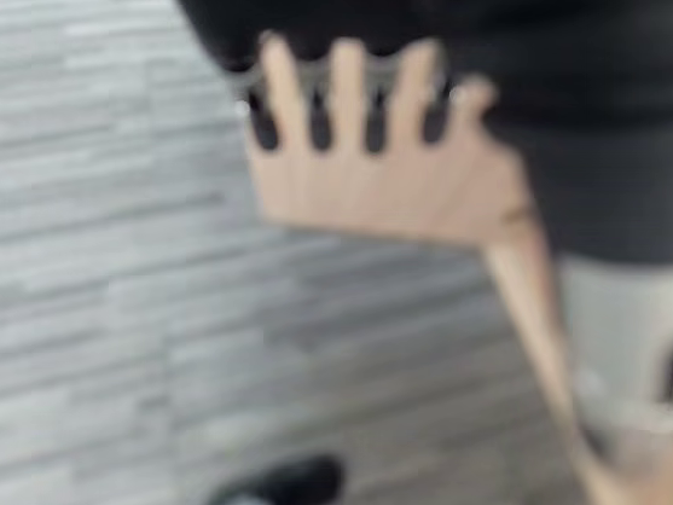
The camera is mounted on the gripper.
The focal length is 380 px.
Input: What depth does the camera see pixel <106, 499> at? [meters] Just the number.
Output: 0.438
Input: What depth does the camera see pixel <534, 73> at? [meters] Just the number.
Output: 0.061
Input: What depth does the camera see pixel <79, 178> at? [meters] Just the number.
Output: 0.614
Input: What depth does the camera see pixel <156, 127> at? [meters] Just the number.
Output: 0.673
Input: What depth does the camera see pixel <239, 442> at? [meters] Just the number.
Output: 0.468
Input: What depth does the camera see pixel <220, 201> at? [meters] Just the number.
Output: 0.615
